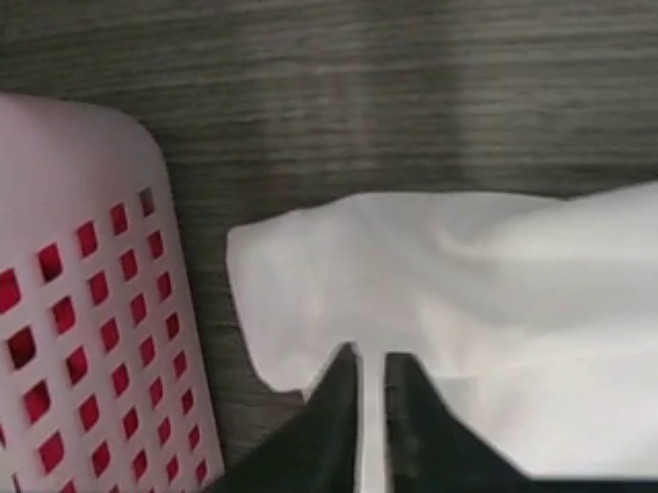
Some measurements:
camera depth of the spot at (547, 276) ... 16.9 cm.
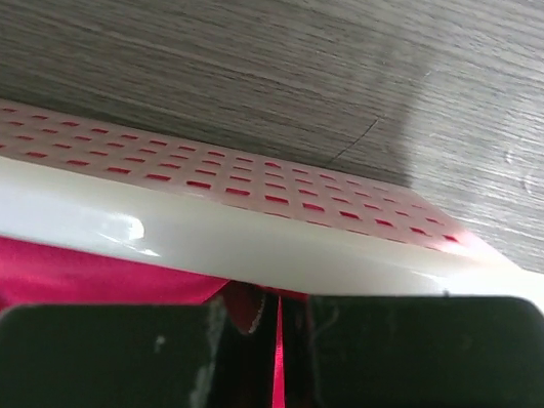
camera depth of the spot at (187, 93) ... 15.6 cm.
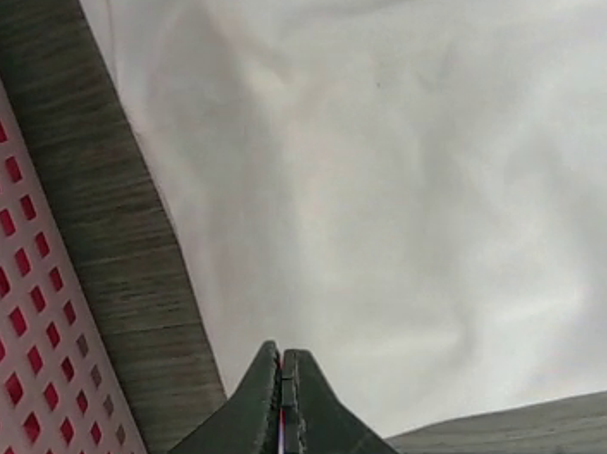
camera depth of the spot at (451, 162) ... 17.2 cm.
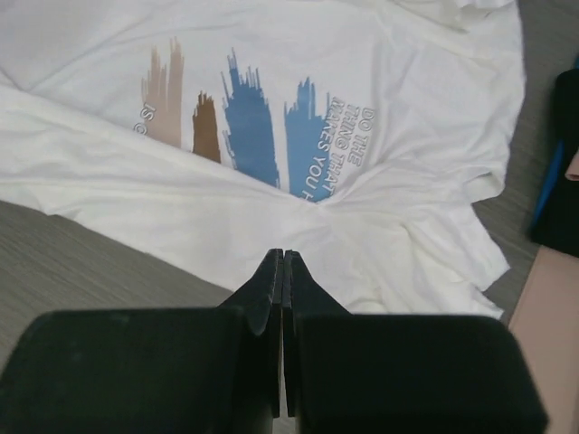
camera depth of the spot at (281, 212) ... 33.1 cm.
